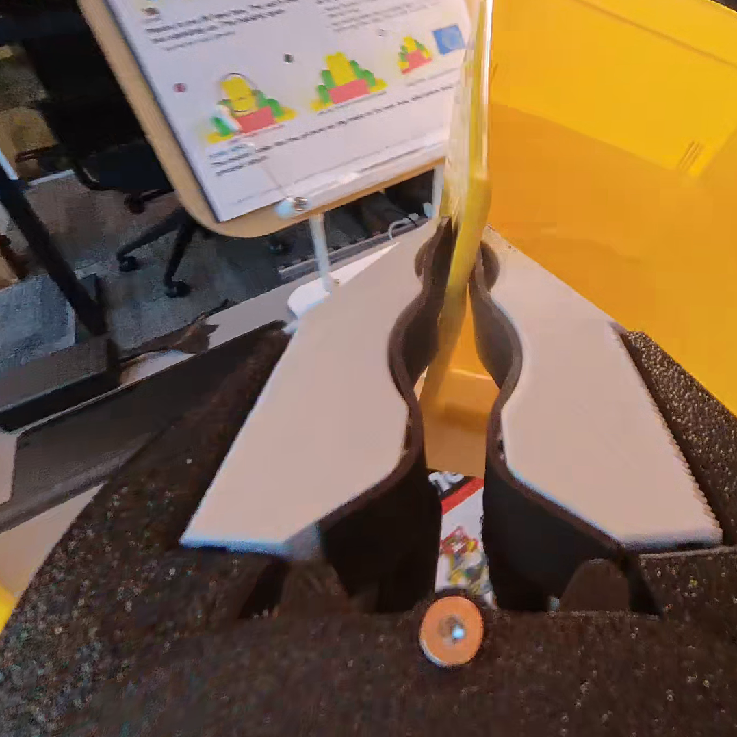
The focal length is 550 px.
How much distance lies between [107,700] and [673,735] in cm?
5.0

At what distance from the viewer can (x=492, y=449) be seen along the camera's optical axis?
76 millimetres

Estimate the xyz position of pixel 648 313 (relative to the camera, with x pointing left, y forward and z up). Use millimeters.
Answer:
(-138, 249, 27)

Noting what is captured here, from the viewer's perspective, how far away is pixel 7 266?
95.45 inches

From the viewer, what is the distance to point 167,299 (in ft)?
7.045

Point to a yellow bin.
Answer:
(665, 195)

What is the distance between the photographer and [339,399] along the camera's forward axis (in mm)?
86

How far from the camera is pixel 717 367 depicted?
234mm

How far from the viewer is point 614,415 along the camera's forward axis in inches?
3.03

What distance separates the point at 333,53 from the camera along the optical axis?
0.444 metres

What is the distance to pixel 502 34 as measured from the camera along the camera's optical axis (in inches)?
11.95

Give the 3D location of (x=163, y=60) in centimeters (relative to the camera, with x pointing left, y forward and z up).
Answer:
(14.9, 41.4, 23.1)
